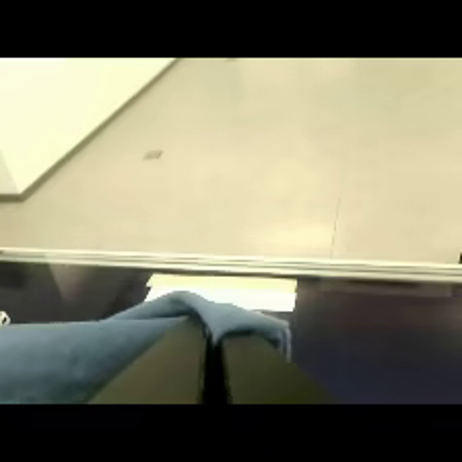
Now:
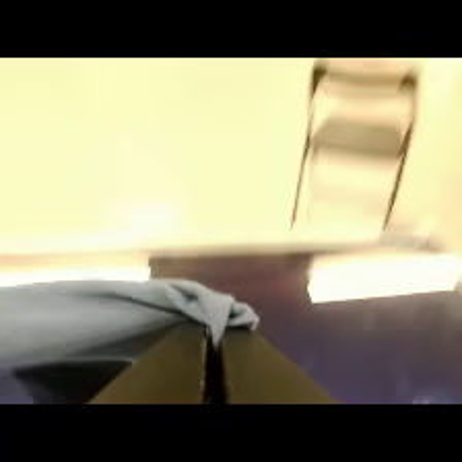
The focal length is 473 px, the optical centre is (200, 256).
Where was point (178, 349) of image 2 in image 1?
on the gripper
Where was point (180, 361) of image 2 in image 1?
on the gripper
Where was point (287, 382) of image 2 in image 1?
on the gripper
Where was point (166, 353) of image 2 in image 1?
on the gripper
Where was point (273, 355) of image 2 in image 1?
on the gripper
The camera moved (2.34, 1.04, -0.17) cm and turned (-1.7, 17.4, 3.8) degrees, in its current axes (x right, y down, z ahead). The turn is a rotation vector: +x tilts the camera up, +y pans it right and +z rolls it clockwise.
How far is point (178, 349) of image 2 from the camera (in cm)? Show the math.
Same point in image 1: it moves with the camera, so can't triangulate
Estimated depth: about 12.7 cm
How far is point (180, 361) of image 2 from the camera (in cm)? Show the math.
Same point in image 1: it moves with the camera, so can't triangulate
Estimated depth: about 11.9 cm
